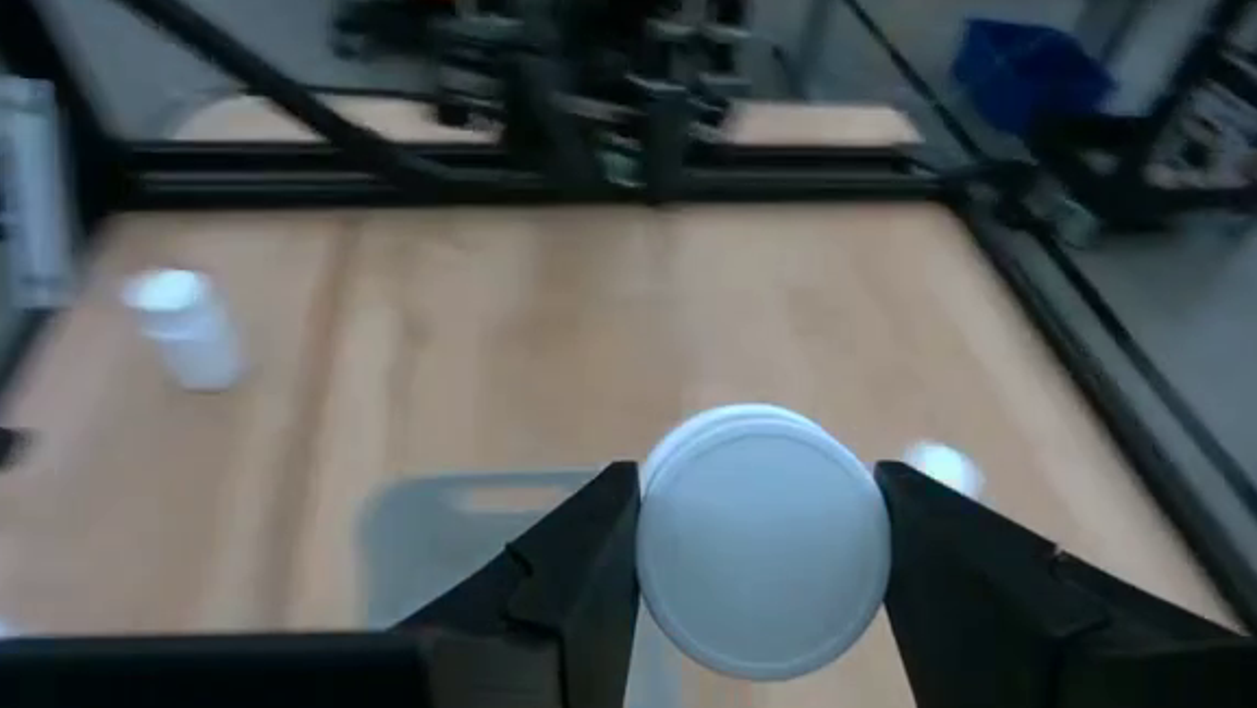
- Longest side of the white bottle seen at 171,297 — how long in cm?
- 8.1 cm end to end.
